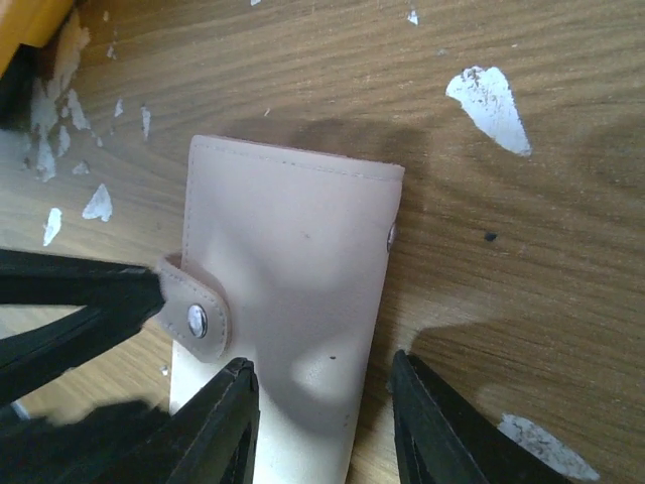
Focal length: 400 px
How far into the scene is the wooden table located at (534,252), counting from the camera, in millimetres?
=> approx. 77mm
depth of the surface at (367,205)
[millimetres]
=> approx. 83mm
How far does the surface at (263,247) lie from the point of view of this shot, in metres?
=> approx. 0.100m
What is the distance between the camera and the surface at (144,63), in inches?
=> approx. 6.2in
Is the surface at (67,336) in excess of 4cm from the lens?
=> yes
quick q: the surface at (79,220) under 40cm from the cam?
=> yes
